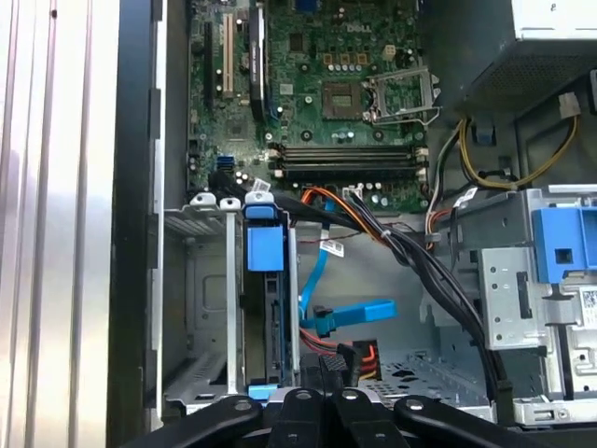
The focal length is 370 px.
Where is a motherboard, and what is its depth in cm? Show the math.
Position in the image: (312, 91)
Opposite edges: (190, 102), (432, 107)
Apparent size = sqrt((432 - 190)^2 + (107 - 102)^2) = 242 px
Actual size ≈ 24.4 cm
Depth = focal length * actual size / apparent size = 370 * 24.4 / 242 = 37.3 cm
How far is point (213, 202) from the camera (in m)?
0.22
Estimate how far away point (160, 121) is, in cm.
21.8
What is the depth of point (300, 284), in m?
0.36
